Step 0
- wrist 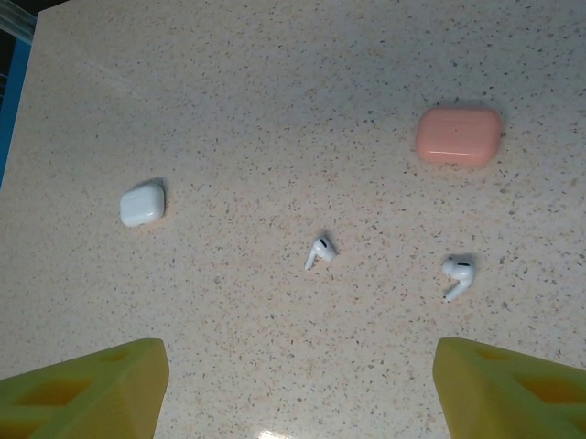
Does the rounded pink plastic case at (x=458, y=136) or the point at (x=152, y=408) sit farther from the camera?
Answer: the rounded pink plastic case at (x=458, y=136)
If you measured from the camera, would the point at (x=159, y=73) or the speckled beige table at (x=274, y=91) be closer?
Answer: the speckled beige table at (x=274, y=91)
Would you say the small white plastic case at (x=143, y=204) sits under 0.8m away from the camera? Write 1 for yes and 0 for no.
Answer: 1
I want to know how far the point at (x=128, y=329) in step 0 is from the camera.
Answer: 0.406m
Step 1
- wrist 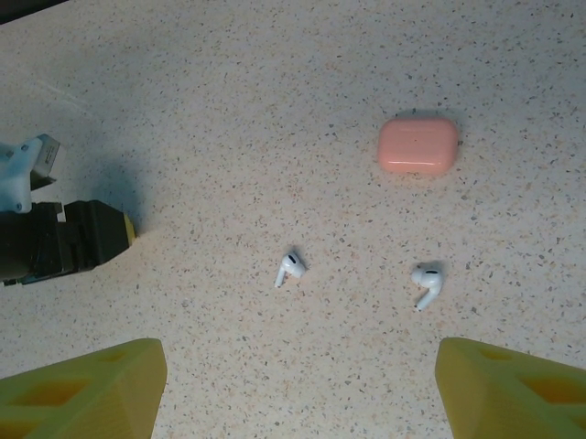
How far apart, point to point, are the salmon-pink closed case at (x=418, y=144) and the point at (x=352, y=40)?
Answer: 0.134m
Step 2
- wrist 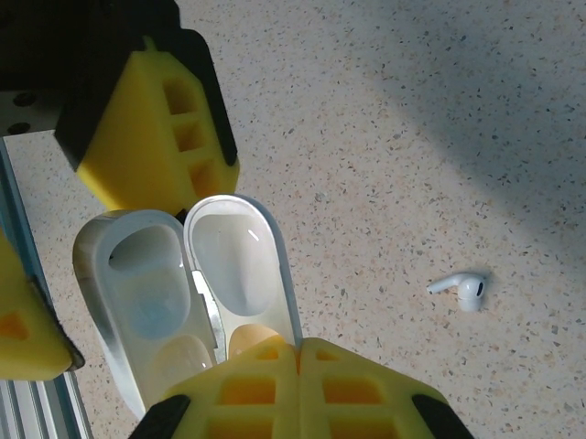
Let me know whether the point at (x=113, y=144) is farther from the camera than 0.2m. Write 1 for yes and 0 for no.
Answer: 0
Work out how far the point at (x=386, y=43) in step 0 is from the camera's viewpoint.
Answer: 0.329m
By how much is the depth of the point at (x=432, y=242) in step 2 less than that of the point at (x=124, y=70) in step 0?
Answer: 0.255m
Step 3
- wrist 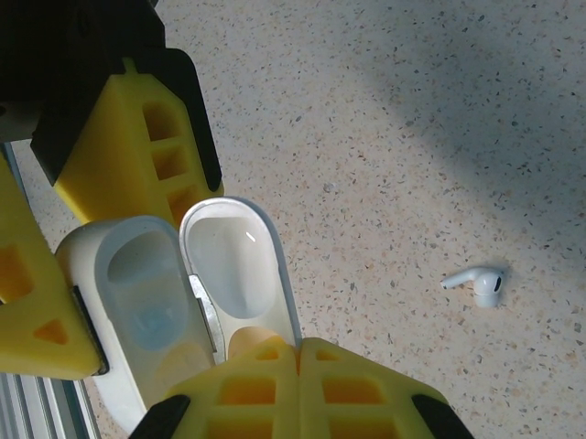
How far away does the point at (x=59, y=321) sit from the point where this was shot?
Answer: 0.070m
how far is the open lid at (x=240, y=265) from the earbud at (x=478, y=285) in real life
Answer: 0.166m
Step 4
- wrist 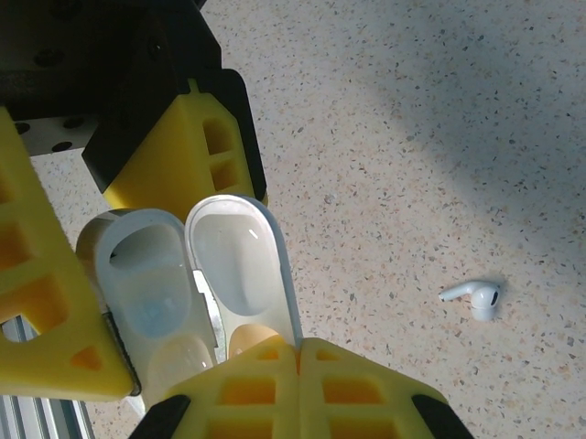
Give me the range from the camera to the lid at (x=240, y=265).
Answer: 0.082m
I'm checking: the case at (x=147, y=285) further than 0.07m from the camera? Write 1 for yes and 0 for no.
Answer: 1
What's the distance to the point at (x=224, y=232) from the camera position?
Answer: 0.081m
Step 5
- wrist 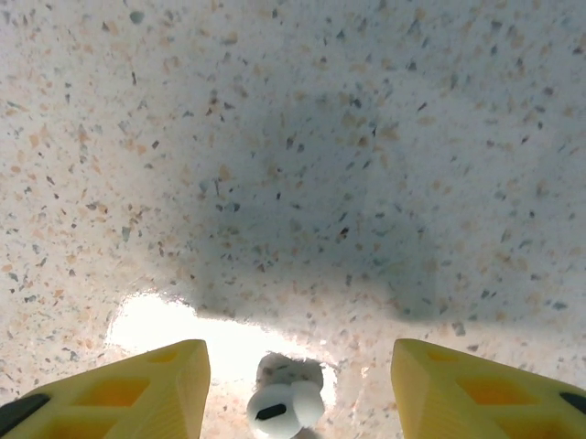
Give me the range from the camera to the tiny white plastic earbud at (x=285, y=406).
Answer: 0.102m
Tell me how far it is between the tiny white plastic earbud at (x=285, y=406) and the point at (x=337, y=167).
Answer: 0.069m
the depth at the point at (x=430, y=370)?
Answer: 0.071m
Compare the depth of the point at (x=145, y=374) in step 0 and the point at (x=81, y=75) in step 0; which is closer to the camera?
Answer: the point at (x=145, y=374) in step 0
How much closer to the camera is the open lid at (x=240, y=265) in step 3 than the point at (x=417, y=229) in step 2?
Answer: 0.155m
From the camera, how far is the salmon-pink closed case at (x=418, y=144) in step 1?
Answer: 0.274m
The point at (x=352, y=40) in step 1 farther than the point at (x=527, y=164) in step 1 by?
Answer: 0.072m
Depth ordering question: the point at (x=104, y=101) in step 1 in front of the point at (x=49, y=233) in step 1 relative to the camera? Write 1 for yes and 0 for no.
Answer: 0
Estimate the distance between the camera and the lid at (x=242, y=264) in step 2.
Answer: 0.081m
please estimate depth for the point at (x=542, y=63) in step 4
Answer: 0.228m
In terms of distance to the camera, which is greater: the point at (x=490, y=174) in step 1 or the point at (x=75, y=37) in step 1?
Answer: the point at (x=75, y=37) in step 1
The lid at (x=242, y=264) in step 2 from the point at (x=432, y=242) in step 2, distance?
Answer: 0.184m
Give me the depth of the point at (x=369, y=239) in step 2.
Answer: 0.251m
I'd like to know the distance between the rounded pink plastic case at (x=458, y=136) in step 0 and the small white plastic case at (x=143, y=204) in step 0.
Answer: 0.325m
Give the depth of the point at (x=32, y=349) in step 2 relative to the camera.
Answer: 0.064m
